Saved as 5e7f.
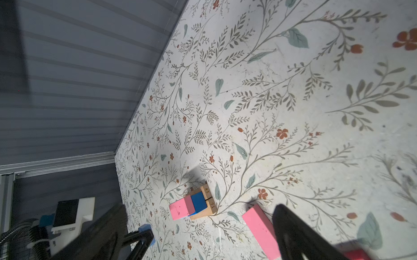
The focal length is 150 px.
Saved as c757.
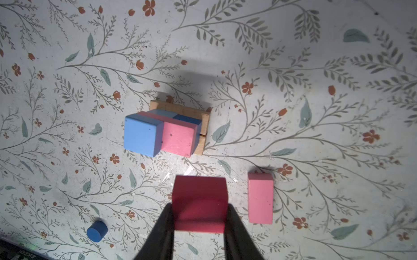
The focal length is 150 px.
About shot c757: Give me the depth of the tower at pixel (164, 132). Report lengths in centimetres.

14

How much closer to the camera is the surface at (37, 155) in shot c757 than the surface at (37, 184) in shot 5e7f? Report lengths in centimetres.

35

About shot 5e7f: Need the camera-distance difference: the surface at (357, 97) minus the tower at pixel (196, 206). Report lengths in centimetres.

-12

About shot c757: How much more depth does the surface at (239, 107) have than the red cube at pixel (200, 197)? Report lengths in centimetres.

10

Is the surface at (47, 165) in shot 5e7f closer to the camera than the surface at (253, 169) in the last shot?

No

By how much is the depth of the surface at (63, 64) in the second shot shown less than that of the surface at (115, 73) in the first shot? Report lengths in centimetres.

23

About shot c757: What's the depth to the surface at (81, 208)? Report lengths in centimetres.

27

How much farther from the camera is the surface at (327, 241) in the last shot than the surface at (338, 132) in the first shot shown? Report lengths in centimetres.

4

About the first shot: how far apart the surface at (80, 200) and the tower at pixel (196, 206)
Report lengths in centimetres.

19

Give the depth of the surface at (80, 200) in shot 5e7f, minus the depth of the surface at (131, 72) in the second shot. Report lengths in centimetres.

3

